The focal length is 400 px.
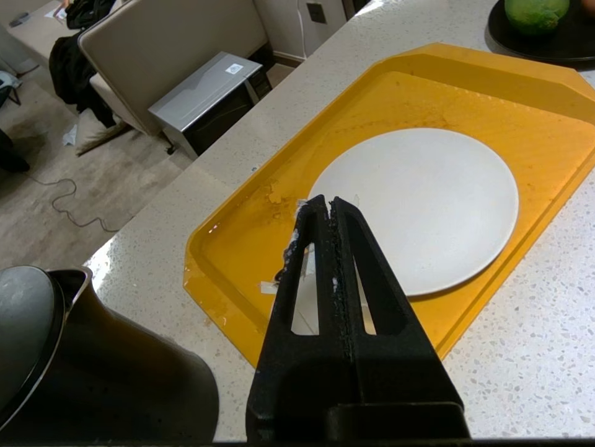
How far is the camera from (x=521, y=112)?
1.437 feet

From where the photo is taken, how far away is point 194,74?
1.778m

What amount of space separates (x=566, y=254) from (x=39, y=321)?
39.2 cm

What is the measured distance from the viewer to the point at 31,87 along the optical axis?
9.438ft

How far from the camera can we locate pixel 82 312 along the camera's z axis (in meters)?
0.240

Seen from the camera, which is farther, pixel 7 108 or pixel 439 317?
pixel 7 108

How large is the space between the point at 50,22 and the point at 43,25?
6.2 centimetres

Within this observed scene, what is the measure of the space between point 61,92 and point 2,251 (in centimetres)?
84.7

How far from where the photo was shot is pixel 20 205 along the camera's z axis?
199.9 centimetres

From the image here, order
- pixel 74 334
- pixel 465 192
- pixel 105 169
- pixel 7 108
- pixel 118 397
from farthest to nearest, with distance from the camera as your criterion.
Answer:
1. pixel 7 108
2. pixel 105 169
3. pixel 465 192
4. pixel 118 397
5. pixel 74 334

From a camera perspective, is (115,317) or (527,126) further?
(527,126)

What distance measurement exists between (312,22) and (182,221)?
1.403 meters

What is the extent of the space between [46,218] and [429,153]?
6.474 ft

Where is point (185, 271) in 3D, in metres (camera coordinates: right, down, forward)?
(-0.117, 0.050, 0.411)

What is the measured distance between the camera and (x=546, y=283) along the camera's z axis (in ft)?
1.064

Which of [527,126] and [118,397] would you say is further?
[527,126]

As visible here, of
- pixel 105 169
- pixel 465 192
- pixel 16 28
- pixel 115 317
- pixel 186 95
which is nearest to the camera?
pixel 115 317

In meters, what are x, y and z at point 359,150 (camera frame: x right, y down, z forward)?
(0.070, -0.083, 0.455)

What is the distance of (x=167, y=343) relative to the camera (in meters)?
0.333

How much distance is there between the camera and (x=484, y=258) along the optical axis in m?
0.332

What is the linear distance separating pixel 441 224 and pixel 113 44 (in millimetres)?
1590

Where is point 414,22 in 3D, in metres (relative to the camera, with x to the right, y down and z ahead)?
(0.176, -0.303, 0.600)

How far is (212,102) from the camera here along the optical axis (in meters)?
1.608
